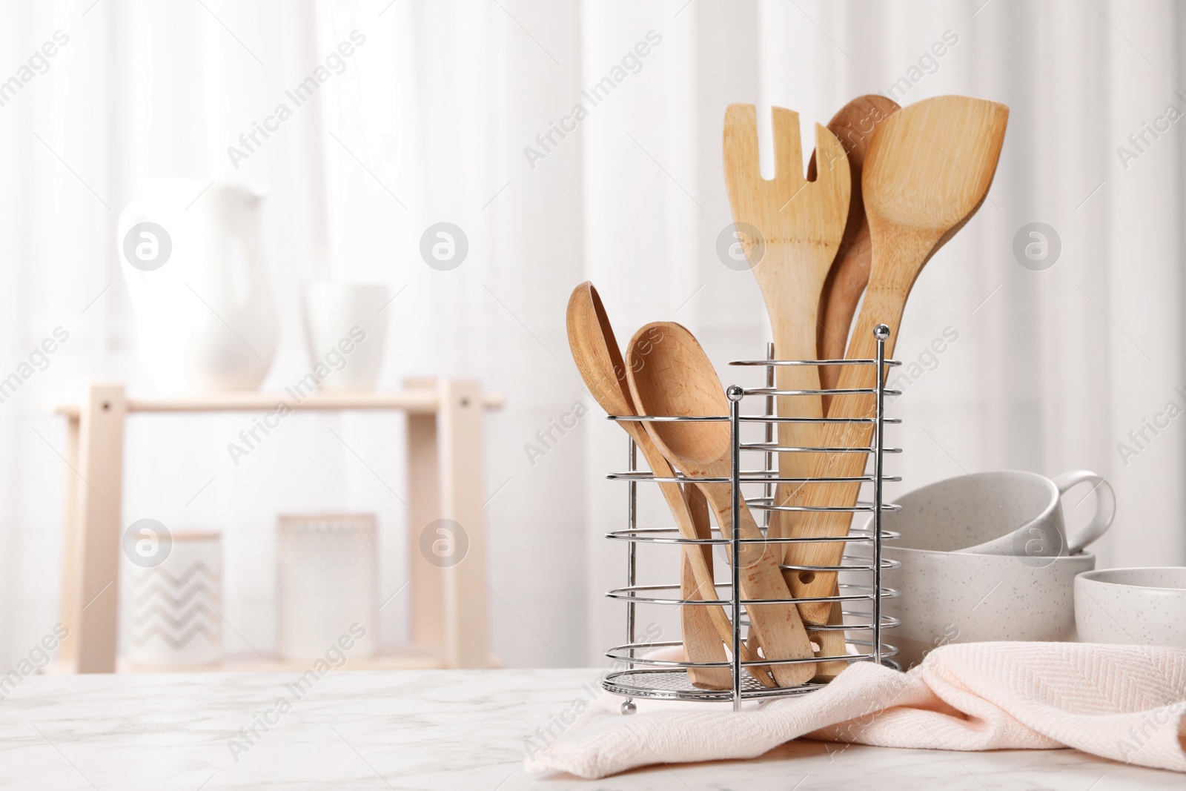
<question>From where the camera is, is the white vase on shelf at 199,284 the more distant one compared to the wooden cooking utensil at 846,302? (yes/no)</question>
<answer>yes</answer>
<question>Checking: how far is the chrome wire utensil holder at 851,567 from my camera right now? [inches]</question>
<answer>31.8</answer>
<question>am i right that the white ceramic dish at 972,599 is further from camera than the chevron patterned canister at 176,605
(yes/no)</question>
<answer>no</answer>
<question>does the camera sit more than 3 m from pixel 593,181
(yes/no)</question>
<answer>no</answer>
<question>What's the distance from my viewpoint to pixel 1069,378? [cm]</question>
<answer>196.3</answer>
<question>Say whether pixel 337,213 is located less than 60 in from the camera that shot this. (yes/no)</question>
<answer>no</answer>
